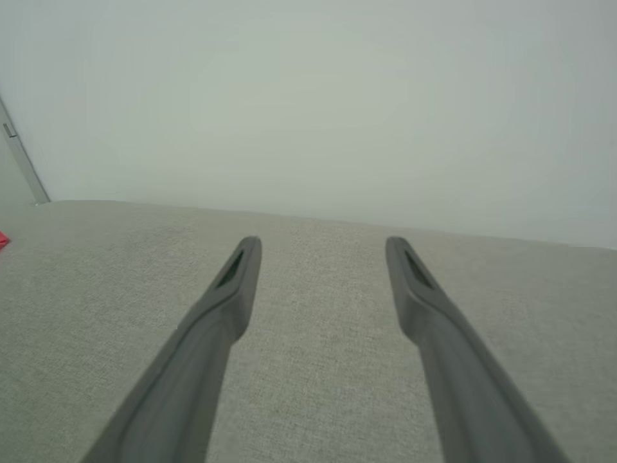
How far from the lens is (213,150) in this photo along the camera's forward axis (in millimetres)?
683

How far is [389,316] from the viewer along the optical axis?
0.287 metres

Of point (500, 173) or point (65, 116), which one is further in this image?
point (65, 116)

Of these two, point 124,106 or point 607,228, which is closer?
point 607,228

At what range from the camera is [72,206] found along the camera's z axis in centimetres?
59.2

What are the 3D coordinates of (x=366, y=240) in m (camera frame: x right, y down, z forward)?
(0.077, 0.011, 0.417)

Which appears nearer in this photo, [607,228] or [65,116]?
[607,228]

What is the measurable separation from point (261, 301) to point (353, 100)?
40.6cm

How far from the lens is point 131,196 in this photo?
2.697 ft

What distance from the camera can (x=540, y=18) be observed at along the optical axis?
0.423m

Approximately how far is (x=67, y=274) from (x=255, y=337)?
26.3cm

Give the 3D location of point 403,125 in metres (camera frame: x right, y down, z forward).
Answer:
(0.169, -0.188, 0.546)

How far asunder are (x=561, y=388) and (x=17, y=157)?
1.212 m

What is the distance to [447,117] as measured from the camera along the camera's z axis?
52.1cm

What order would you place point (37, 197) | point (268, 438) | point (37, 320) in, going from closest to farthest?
point (268, 438) < point (37, 320) < point (37, 197)

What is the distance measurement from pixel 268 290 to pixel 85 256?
0.850 ft

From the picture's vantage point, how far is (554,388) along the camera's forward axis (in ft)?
0.718

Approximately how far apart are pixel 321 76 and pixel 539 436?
58.8cm

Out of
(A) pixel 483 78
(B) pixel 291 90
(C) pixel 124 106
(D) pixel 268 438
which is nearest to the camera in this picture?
(D) pixel 268 438

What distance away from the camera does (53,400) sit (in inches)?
9.34

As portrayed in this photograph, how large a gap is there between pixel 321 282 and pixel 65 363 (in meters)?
0.238

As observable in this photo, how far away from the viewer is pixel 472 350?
64 mm

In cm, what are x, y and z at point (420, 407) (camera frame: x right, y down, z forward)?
(7.8, 12.3, 21.4)
